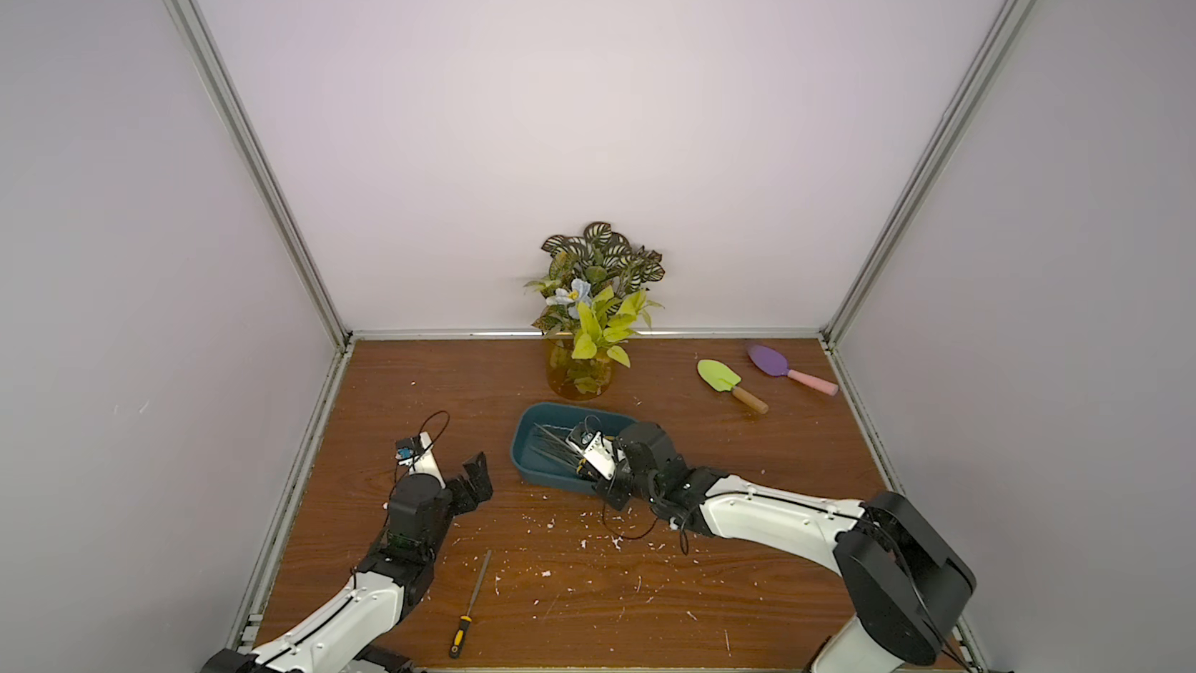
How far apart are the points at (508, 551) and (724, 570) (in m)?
0.371
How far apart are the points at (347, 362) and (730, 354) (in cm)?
89.7
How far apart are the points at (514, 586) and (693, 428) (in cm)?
47.9
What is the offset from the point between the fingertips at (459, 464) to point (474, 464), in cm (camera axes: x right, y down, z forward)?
4.0, -1.4, -8.8
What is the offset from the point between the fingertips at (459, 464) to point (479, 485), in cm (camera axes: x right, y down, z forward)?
4.7, 1.8, -8.7
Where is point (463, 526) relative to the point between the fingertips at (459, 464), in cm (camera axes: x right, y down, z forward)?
-0.3, 12.0, 5.5
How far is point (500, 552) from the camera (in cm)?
90.7
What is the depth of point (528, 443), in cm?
104.2
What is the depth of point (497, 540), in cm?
91.8
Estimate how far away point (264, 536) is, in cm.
98.3
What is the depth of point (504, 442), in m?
0.973
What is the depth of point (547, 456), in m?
1.022
